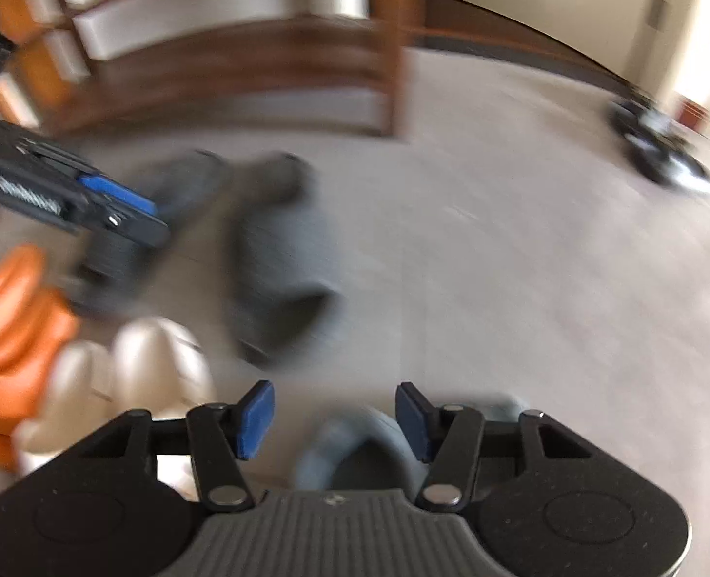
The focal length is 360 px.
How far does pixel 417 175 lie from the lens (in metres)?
0.45

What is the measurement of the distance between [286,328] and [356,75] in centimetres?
33.2

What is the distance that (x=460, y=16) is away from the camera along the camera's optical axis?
824 mm

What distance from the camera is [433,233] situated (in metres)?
0.40

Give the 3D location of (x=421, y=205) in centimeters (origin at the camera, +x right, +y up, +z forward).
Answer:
(8.0, 10.0, 42.4)

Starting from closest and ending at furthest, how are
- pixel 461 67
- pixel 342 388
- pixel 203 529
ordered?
pixel 203 529, pixel 342 388, pixel 461 67

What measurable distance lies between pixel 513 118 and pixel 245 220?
0.47 m

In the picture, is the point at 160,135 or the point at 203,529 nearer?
the point at 203,529

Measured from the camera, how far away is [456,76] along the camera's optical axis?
1.979ft

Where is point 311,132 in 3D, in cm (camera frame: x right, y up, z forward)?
(-6.3, 23.4, 50.5)

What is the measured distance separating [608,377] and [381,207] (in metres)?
0.32

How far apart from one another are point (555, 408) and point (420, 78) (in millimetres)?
591

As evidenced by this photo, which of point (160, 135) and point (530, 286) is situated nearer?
point (530, 286)

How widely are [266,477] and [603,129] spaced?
79.2cm

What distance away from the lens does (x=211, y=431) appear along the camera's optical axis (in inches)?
3.02

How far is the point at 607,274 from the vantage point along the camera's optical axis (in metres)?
0.37

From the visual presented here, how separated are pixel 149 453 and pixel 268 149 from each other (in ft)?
1.61

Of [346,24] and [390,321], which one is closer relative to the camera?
[390,321]

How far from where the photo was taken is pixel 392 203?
1.396ft

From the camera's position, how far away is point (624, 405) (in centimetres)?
29.1

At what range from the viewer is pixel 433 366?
0.33 meters

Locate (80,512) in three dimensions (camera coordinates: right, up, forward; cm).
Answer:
(-4.9, -4.0, 4.2)

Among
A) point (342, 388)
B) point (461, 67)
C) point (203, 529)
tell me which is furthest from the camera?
point (461, 67)
